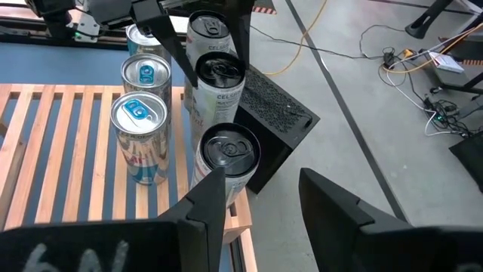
Relative to the camera, the blue-and-silver Red Bull can seen at x=138, y=109 sits at a depth of 9 in.
With respect to the gripper tips, the lateral displacement of the blue-and-silver Red Bull can seen at x=138, y=109 is 4 in left.
